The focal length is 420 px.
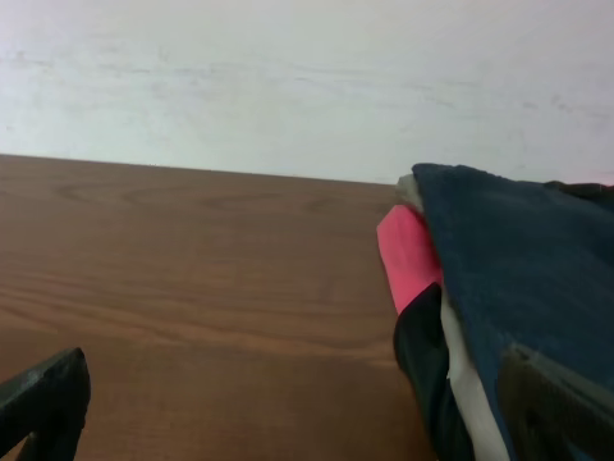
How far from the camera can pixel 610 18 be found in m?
0.485

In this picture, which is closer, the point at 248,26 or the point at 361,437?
the point at 361,437

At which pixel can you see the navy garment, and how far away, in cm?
[549, 295], 34.3 cm

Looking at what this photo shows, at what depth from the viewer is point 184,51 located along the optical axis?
0.526 metres

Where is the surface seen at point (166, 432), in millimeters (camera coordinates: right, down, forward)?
(-89, 127, 258)

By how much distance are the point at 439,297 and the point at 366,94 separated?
0.299 meters

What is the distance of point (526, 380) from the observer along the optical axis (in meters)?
0.084

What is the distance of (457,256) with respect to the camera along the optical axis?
1.197ft

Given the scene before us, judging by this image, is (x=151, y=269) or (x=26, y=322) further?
(x=151, y=269)

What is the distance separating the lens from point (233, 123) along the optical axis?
1.868 feet

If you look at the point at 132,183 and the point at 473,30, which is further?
the point at 132,183

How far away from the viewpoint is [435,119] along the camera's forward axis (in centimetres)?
55.1

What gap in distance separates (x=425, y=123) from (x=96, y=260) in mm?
431

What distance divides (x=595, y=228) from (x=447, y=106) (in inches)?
8.87

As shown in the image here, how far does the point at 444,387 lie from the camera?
273 millimetres

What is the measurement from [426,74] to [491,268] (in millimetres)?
279

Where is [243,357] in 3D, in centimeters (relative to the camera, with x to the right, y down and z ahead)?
(-4.9, 9.7, 31.5)

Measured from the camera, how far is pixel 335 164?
589 millimetres
